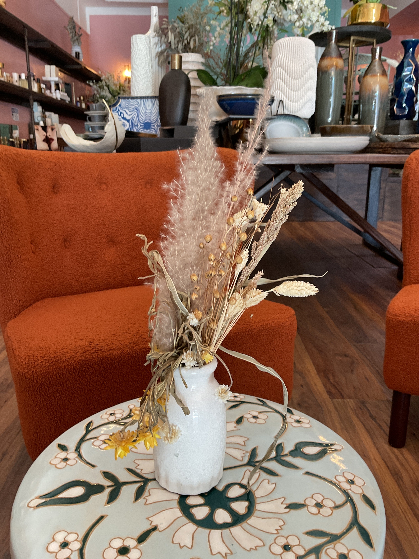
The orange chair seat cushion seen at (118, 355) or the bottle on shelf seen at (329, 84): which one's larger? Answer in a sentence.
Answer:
The orange chair seat cushion is the bigger object.
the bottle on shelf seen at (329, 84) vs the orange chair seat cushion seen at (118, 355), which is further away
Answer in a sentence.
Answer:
It's the bottle on shelf.
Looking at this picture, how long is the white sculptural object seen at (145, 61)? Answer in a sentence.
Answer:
I'd guess 0.32 metres.
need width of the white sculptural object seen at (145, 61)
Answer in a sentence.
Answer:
I'd estimate 0.12 metres.
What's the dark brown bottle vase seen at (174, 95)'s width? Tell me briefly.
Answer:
Somewhere near 0.10 metres.
